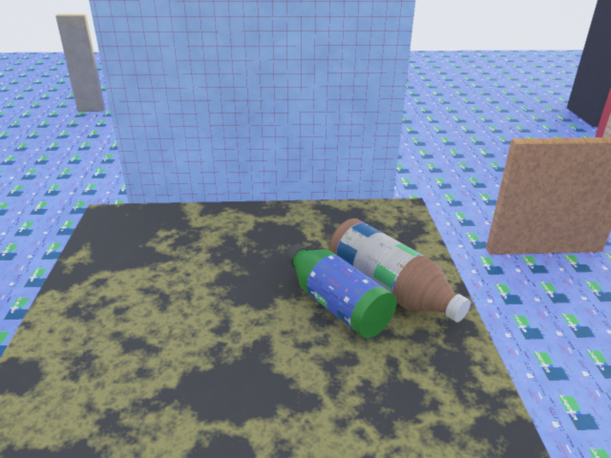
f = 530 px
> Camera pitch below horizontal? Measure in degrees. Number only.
33
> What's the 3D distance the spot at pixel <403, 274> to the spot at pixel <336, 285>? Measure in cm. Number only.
8.3
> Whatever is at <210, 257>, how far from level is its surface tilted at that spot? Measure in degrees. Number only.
0
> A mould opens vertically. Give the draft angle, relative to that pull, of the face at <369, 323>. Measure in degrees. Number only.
0
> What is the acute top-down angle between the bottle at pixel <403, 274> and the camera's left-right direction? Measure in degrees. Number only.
49
